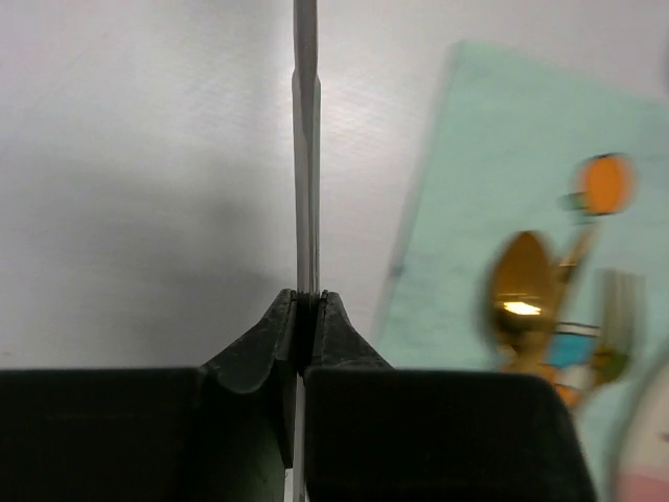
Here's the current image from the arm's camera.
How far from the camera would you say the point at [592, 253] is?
~23.3 centimetres
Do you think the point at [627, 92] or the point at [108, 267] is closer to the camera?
the point at [108, 267]
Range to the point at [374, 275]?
~20.4 centimetres
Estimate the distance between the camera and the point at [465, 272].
~21.6 centimetres
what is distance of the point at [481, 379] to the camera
~3.4 centimetres
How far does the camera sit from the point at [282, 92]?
~17.5 centimetres
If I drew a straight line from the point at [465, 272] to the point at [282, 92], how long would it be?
~12.8 centimetres
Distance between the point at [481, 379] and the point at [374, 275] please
~17.1 centimetres
